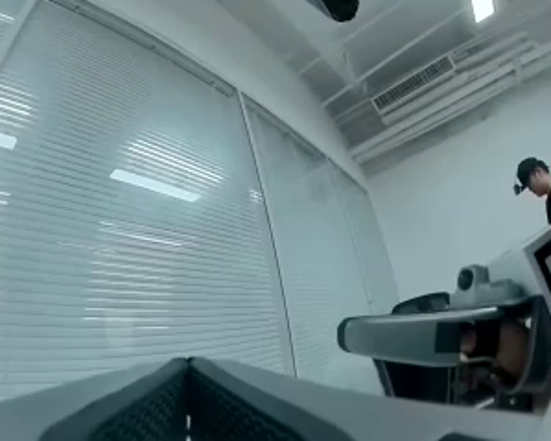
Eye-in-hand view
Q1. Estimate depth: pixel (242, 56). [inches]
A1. 67.4 in.

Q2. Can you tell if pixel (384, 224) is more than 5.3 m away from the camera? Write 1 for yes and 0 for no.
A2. 0

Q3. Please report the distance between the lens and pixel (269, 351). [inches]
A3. 36.6 in.

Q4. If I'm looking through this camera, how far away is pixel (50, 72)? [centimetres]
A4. 57.3 cm.

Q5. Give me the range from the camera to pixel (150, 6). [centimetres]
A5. 107.7 cm.

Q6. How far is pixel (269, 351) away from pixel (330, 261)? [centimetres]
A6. 76.1 cm.

